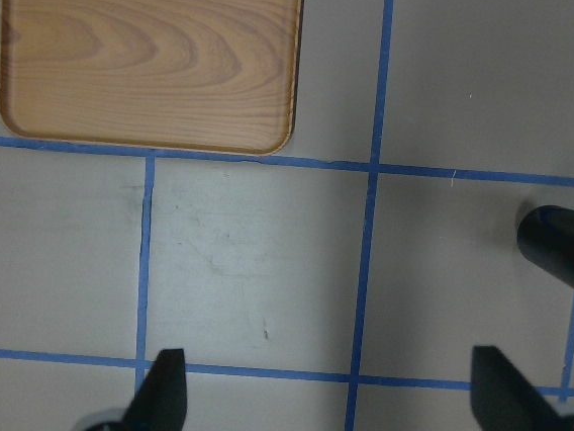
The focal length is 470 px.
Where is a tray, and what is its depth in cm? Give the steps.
Location: (136, 46)
Endpoints: (1, 42), (298, 50)
Apparent size = sqrt((298 - 1)^2 + (50 - 42)^2) = 297 px
Real size ≈ 31.0 cm
Depth = focal length * real size / apparent size = 470 * 31.0 / 297 = 49.1 cm
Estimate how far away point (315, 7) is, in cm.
48.9
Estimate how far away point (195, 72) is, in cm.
49.4
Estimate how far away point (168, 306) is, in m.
0.519
